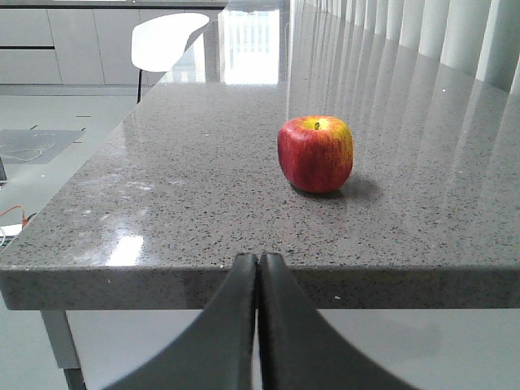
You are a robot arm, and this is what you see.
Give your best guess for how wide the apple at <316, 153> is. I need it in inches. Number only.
2.7

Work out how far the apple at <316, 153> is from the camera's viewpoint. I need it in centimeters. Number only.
35.2

